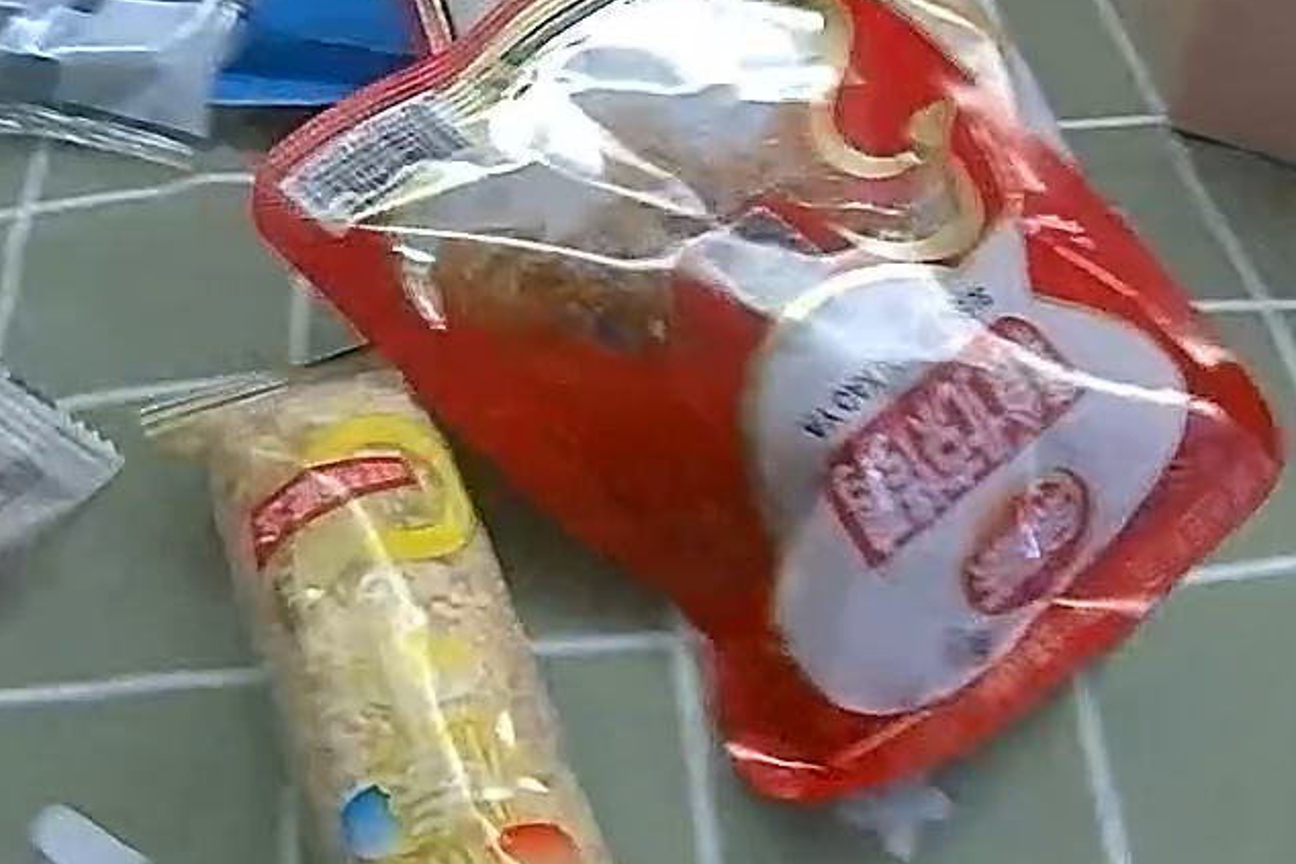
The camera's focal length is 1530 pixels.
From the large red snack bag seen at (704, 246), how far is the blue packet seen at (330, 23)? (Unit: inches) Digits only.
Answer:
4.1
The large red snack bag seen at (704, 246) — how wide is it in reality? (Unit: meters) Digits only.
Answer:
0.079
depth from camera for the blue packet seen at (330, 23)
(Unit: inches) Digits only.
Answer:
9.6
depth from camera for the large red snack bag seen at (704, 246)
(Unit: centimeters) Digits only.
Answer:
17.7
